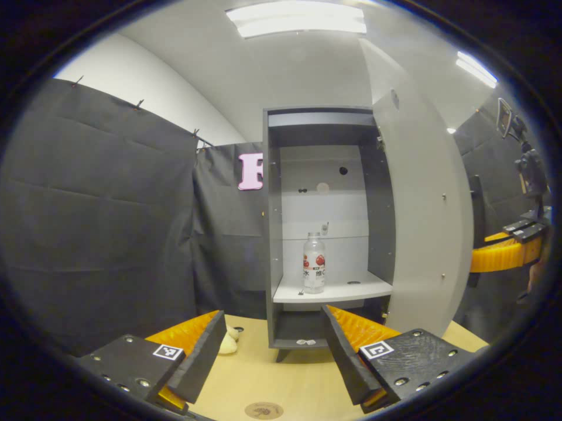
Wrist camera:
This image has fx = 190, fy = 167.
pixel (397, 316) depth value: 36.2 centimeters.
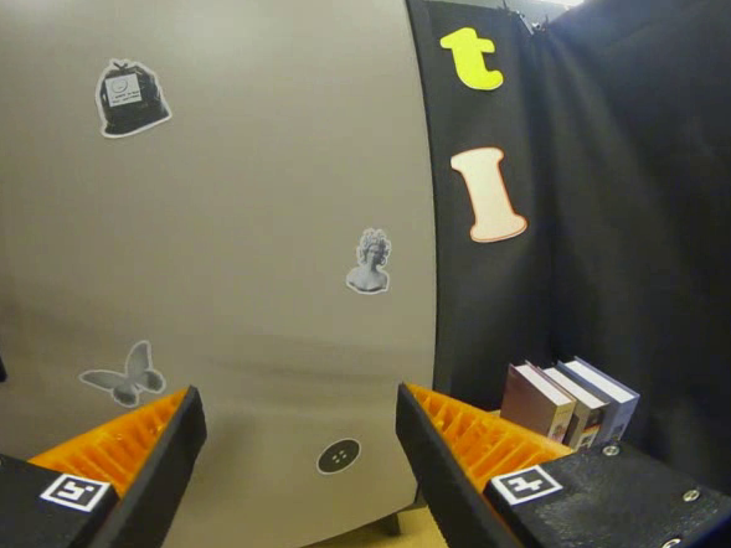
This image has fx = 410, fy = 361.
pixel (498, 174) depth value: 101.0 centimeters.
